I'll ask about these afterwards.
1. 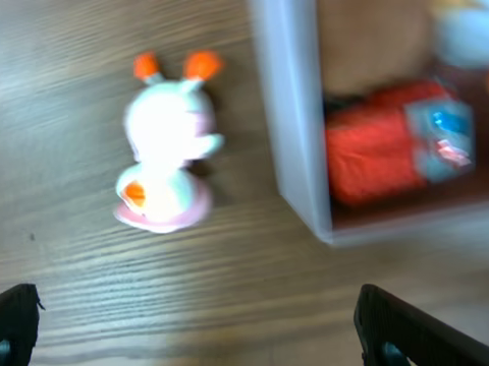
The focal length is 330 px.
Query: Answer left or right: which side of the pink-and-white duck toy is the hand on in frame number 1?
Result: right
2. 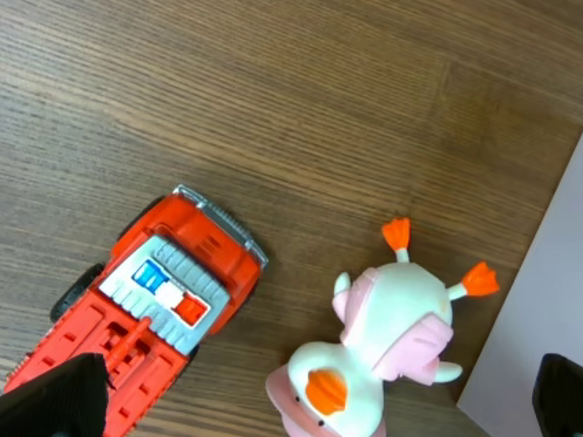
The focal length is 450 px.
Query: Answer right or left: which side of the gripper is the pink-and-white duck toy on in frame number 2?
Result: right
